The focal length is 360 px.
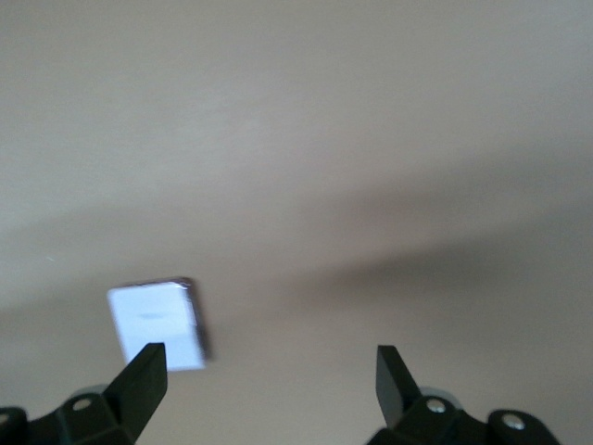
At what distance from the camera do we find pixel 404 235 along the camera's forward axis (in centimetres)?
30.5

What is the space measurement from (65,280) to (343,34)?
337mm

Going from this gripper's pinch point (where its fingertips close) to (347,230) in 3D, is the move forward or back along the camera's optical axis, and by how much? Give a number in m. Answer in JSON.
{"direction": "forward", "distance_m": 0.145}

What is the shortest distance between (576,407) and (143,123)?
45.9cm

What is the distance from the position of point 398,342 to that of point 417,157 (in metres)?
0.165

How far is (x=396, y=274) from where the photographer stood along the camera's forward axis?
312mm

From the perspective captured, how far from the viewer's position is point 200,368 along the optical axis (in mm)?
348

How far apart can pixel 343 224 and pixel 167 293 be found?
169mm

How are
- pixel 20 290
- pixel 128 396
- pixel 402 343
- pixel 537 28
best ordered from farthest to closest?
pixel 20 290 → pixel 402 343 → pixel 537 28 → pixel 128 396

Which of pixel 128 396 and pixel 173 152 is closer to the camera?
pixel 128 396

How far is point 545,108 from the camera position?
0.907 feet

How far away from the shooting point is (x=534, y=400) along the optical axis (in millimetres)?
322

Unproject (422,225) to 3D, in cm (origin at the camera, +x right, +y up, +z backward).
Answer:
(10.4, -0.1, -30.2)

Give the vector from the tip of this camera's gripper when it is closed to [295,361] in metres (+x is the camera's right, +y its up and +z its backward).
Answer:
(0.007, -0.069, -0.173)

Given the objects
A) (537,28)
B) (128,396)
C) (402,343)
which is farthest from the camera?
(402,343)

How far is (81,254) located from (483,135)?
0.371 metres

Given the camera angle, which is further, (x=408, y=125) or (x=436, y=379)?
(x=436, y=379)

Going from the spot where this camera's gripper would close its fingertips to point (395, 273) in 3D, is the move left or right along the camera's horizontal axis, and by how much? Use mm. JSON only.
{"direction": "right", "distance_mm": 95}

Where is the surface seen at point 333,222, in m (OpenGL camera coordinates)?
(0.029, 0.001, -0.309)

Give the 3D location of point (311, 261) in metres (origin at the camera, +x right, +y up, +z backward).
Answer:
(0.011, -0.033, -0.318)

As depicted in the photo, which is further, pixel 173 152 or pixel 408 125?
pixel 173 152

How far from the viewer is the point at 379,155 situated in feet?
0.968

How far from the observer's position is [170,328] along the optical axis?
329mm

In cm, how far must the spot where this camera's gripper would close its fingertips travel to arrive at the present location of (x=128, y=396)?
6.5

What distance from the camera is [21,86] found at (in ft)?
1.029

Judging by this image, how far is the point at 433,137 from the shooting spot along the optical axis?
0.946 feet

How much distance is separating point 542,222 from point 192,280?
12.07 inches
